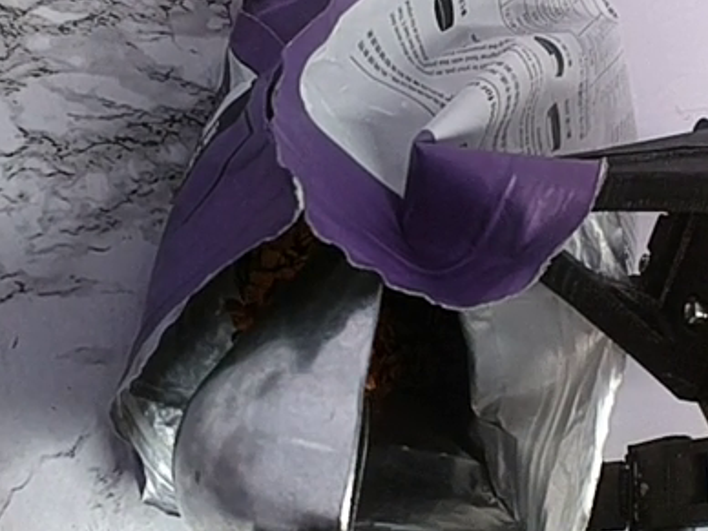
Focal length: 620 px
Tell me how far it is between the shiny metal scoop located at (267, 460) and the purple-and-white bag located at (468, 41). Reply in plain English.

Approximately 152 mm.

i need the depth for the shiny metal scoop located at (267, 460)
Reply in plain English.

Around 100 mm.

What's the camera depth reading for the purple-and-white bag located at (468, 41)? Reply in plain English.

193 mm from the camera.

What depth does the camera see pixel (294, 367) at? Reply in plain English.

About 110 mm from the camera.

